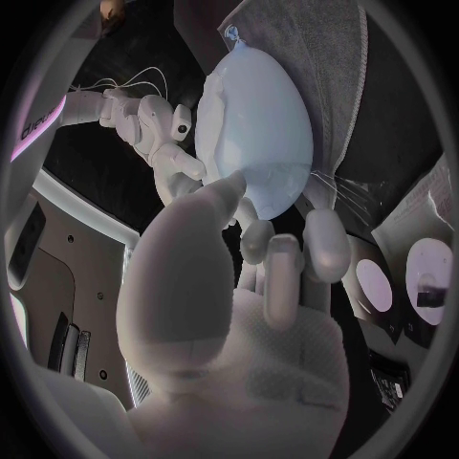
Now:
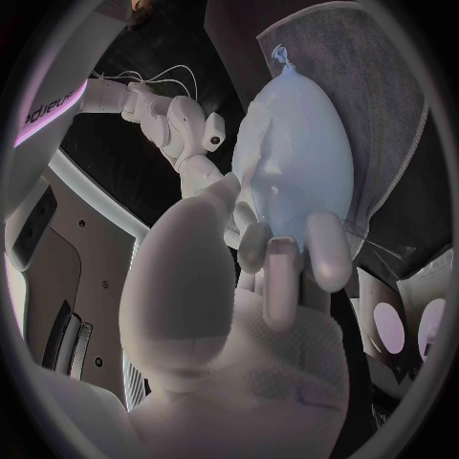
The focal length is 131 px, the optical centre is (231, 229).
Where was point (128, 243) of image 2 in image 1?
[118, 250]
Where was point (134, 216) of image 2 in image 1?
[121, 223]
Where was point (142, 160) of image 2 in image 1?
[123, 165]
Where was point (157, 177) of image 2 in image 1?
[140, 180]
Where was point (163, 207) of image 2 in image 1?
[149, 210]
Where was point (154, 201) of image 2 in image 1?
[140, 204]
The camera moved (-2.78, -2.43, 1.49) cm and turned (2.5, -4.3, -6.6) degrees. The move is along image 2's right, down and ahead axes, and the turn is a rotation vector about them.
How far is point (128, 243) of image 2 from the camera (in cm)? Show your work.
In image 1: (118, 250)
Lens distortion: too large to triangulate
Estimated depth: about 128.0 cm
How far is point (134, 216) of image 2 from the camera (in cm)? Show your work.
In image 1: (121, 223)
Lens distortion: too large to triangulate
Estimated depth: about 143.1 cm
